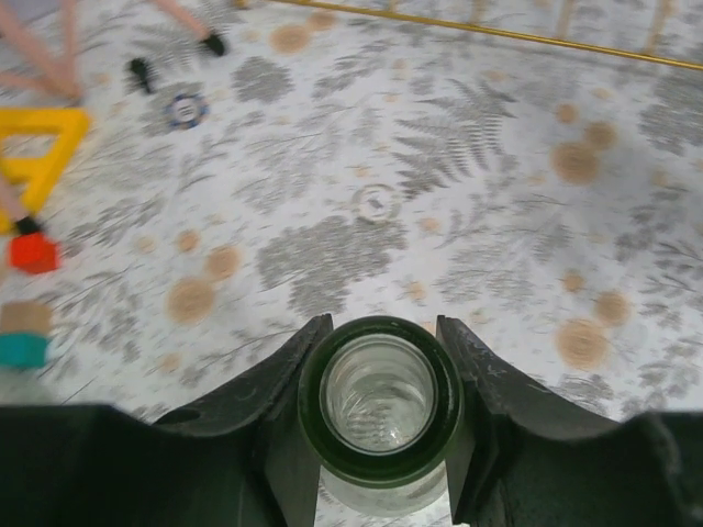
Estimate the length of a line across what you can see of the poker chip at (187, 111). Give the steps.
Real span ≈ 4.0 cm
Endpoints: (166, 111), (207, 111)
Span in the image = 207 − 166 = 41 px
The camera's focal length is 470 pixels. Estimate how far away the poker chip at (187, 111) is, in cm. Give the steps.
Distance = focal length × real span / span in the image = 470 × 4.0 / 41 = 45.9 cm
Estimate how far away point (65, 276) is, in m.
0.399
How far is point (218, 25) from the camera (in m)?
0.493
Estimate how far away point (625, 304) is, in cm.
39.7
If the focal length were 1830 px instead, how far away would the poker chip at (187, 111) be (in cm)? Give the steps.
Distance = focal length × real span / span in the image = 1830 × 4.0 / 41 = 178.5 cm
